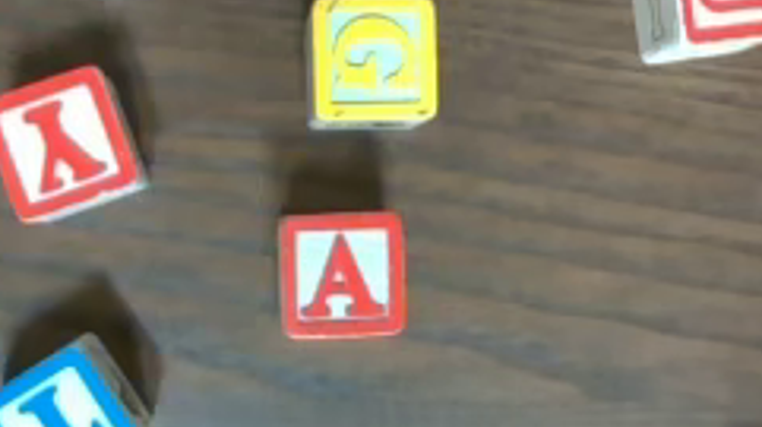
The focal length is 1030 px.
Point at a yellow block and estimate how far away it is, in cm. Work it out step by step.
Position in the image: (374, 64)
Edge pixels: (314, 61), (434, 61)
Apparent size = 434 − 314 = 120 px
Actual size ≈ 2.9 cm
Depth = focal length × actual size / apparent size = 1030 × 2.9 / 120 = 24.9 cm
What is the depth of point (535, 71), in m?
0.287
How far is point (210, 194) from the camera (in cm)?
27.8
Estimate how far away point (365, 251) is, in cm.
25.3
